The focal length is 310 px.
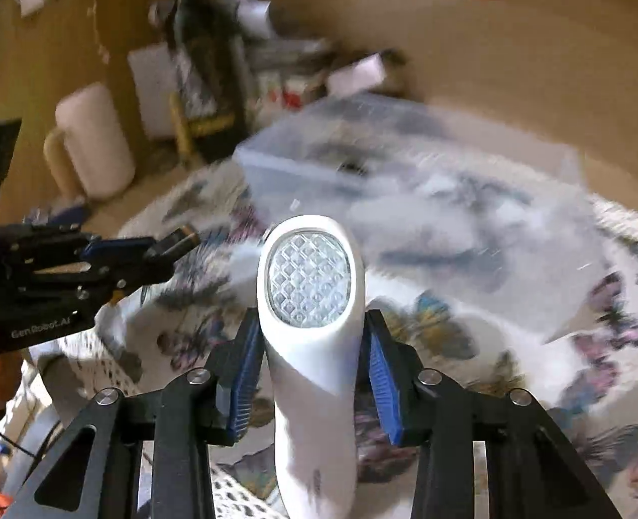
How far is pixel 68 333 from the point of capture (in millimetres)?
108

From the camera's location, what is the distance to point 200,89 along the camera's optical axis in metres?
0.295

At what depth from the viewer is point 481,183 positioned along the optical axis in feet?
0.948

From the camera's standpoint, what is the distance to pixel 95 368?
0.172m

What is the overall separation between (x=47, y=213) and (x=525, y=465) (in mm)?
473

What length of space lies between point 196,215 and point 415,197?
0.215 meters

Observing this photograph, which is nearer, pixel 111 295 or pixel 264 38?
pixel 111 295

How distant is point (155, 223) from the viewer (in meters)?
0.285

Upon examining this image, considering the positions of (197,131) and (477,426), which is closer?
(477,426)

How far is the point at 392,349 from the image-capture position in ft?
0.303

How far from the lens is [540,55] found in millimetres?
230

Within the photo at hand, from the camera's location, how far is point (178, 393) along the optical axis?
0.069m

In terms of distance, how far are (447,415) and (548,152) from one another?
1.049 feet

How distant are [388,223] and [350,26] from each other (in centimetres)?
32.0

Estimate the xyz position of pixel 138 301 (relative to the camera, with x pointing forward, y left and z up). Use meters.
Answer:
(0.217, 0.144, -0.036)

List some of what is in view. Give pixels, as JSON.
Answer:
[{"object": "clear bin", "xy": [420, 191]}]

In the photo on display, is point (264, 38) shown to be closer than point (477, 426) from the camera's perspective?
No

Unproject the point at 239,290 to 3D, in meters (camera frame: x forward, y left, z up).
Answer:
(0.222, 0.058, -0.023)
